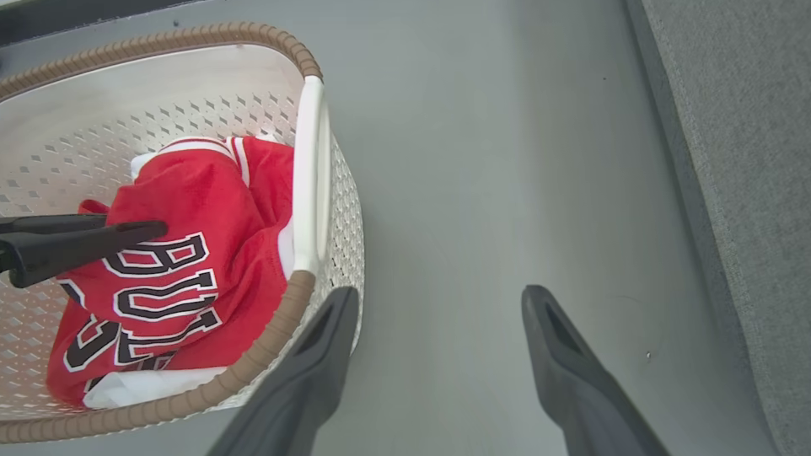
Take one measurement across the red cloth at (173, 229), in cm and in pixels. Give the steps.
True size ≈ 15.2 cm
Opposite edges: (164, 367), (179, 140)
Size in pixels = √((179 - 164)² + (367 - 140)²) = 227 px
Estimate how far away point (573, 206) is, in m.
0.33
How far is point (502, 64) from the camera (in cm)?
38.3
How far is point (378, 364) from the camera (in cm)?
31.6
